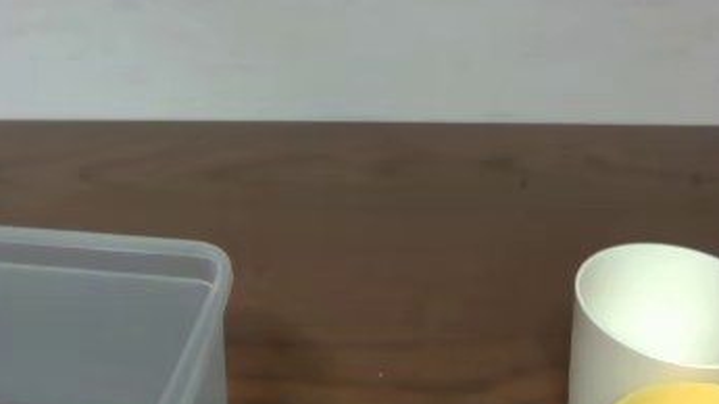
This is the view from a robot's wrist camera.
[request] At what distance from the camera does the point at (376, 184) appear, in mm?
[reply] 512 millimeters
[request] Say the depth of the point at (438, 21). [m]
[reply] 0.56 meters
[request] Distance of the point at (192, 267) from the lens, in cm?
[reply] 27 centimeters
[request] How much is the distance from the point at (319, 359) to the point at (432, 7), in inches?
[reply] 13 inches
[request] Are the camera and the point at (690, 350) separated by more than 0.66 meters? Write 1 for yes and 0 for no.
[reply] 0
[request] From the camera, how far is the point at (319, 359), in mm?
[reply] 353 millimeters
